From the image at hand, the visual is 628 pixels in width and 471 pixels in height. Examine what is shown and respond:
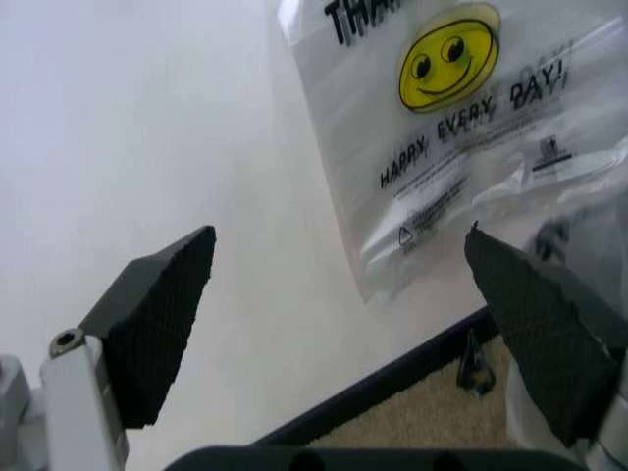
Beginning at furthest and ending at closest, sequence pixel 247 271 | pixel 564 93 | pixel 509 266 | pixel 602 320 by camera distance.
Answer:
pixel 247 271
pixel 564 93
pixel 509 266
pixel 602 320

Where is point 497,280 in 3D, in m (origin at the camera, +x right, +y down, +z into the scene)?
(0.061, 0.011, 0.104)

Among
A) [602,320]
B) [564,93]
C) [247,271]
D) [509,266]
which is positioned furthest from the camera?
[247,271]

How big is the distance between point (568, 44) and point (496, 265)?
33.8 cm

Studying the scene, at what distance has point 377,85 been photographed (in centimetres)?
34.2

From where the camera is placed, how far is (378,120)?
0.353 meters

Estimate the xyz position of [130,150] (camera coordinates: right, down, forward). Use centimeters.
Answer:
(-21.5, -7.6, 37.4)

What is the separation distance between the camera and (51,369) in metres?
0.065

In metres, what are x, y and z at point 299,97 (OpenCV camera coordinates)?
(-0.016, -0.124, 0.379)

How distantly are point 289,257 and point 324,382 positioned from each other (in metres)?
0.187

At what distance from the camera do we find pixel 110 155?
37.2 cm

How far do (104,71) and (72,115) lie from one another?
0.181ft

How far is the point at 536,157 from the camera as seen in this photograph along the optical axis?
1.219ft

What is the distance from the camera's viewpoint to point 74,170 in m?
0.372

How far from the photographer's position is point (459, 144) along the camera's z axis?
39.0cm

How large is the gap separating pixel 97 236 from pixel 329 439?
1.394 ft

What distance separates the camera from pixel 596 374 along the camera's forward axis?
0.234 feet

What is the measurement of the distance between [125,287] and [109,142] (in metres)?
0.350

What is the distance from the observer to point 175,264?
9.6 cm

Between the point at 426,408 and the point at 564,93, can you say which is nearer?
the point at 564,93

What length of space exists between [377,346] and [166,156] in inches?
14.77

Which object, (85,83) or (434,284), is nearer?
(85,83)

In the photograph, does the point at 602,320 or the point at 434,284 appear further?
the point at 434,284
